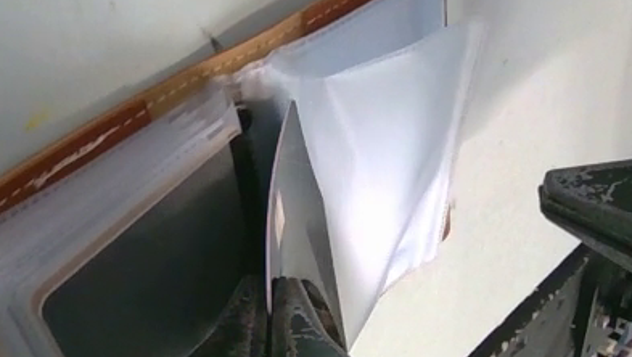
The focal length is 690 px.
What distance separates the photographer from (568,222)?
0.725 feet

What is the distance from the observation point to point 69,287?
10.3cm

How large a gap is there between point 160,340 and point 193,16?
0.063m

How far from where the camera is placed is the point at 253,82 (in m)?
0.145

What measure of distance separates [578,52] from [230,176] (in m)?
0.222

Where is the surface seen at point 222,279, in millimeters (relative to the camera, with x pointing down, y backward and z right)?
(20, -137, -19)

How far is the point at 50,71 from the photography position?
0.116 metres

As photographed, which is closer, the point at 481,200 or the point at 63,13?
the point at 63,13

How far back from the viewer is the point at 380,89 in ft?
0.571

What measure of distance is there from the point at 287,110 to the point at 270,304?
0.046m

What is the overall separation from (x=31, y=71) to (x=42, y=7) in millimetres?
11

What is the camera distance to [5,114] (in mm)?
111

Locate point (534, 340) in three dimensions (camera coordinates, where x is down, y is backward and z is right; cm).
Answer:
(8.7, -37.2, 11.6)

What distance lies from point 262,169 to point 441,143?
0.242ft

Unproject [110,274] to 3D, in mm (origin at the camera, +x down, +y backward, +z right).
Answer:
(16, -110, -33)

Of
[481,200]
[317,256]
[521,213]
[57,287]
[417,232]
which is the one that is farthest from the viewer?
[521,213]

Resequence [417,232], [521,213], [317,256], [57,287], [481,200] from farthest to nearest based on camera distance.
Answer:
1. [521,213]
2. [481,200]
3. [417,232]
4. [317,256]
5. [57,287]

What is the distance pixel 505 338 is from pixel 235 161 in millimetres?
245

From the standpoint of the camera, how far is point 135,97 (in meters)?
0.130

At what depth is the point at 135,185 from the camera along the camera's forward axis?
11.6 centimetres

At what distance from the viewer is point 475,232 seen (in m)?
0.276

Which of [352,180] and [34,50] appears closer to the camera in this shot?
[34,50]

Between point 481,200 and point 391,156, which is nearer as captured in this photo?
point 391,156
